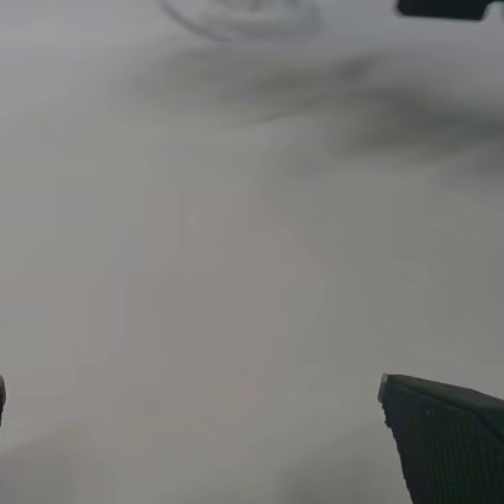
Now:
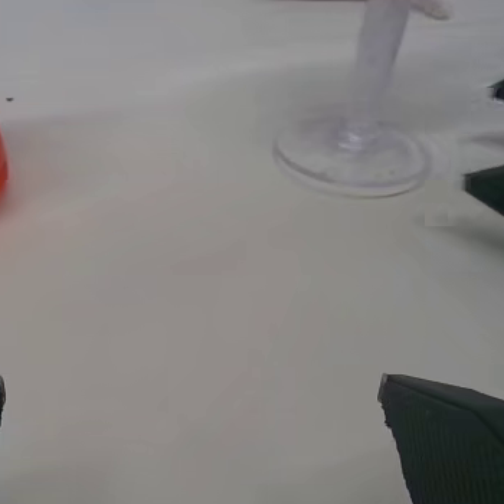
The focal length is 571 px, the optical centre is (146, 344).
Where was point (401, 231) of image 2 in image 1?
[224, 170]
